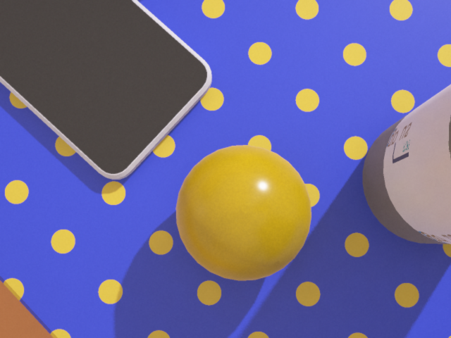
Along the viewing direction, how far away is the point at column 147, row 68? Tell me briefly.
Approximately 0.294 metres.
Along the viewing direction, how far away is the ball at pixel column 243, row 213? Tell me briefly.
Approximately 0.237 metres.
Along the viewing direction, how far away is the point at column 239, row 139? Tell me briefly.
Approximately 0.298 metres.
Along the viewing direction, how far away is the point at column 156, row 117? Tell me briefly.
Approximately 0.291 metres.
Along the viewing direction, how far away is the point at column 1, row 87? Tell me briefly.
Approximately 0.301 metres.
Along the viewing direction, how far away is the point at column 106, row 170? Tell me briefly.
Approximately 0.288 metres.
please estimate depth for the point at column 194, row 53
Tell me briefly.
Roughly 0.295 metres from the viewpoint.
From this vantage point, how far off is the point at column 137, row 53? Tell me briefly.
Depth: 0.294 metres.
